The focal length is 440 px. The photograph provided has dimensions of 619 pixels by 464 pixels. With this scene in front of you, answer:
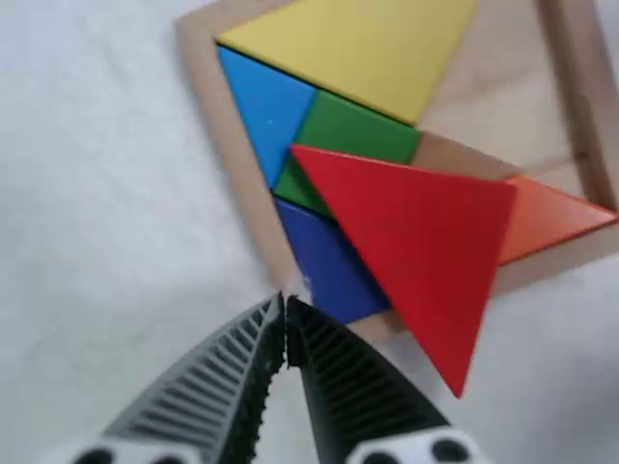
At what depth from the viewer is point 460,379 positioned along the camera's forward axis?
0.14m

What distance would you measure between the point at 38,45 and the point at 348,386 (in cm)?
13.4

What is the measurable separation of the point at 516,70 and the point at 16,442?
21.3cm

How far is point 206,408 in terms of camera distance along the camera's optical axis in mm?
89

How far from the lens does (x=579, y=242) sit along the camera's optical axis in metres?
0.14

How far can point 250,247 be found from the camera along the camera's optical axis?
0.15 m

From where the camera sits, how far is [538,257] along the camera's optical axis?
0.463 feet

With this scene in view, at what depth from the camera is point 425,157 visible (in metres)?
0.14

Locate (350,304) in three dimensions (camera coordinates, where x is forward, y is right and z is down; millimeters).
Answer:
(148, 17, 26)

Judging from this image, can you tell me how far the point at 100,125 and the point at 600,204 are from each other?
160mm

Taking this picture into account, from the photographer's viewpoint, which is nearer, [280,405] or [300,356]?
[300,356]

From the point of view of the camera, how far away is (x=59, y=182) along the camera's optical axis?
0.466 feet

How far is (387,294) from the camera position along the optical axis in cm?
14.0

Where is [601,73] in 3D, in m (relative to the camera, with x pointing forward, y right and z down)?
(0.131, 0.090, -0.045)

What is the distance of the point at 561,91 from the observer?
135 millimetres

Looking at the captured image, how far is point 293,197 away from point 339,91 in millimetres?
36

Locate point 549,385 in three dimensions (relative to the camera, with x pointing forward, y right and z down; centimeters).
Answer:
(15.1, 8.5, 5.4)

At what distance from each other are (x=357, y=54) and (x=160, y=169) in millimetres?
71

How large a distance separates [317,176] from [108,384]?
0.10 meters
